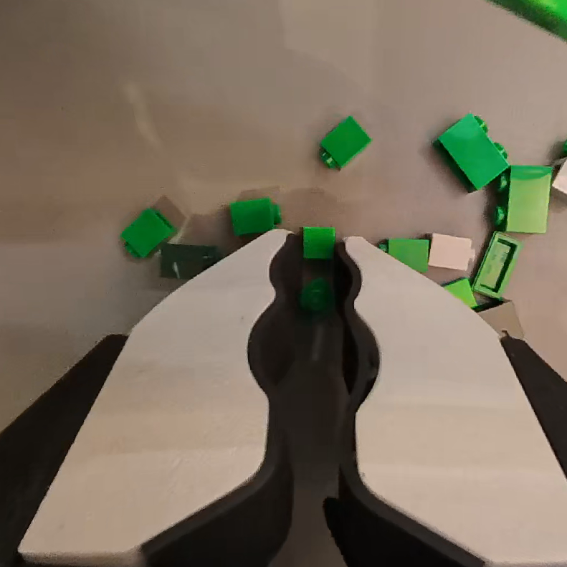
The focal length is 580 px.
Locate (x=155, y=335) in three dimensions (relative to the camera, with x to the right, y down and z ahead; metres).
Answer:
(-0.020, 0.009, 0.096)

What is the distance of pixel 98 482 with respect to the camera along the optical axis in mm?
72

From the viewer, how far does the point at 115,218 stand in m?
0.149

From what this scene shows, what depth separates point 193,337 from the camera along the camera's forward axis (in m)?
0.095

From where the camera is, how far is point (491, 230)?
0.143m

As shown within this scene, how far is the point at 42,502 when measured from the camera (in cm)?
7.0

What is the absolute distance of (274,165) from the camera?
0.477 feet

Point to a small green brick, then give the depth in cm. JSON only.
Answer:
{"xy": [317, 241], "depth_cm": 14.1}

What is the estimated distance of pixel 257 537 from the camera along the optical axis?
0.071 metres

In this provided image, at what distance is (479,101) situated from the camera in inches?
5.56
